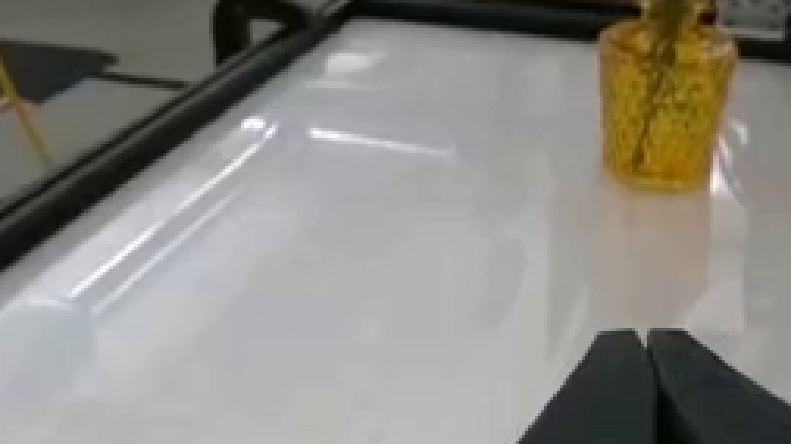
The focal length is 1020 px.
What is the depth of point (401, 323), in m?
0.431
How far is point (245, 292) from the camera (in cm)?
44.9
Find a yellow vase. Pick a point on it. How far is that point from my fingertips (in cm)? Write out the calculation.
Where the fingertips would meet: at (643, 397), depth ~ 11.0 cm
Yellow vase: at (670, 54), depth ~ 52.0 cm
Ahead = object depth - fingertip depth = 52.0 - 11.0 = 41.0 cm
Right of the fingertips ~ 5.2 cm
Down from the fingertips ~ -10.4 cm
Total distance = sqrt(ahead**2 + right**2 + down**2) = sqrt(41.0**2 + 5.2**2 + (-10.4)**2) = 42.6 cm
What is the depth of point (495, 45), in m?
0.750
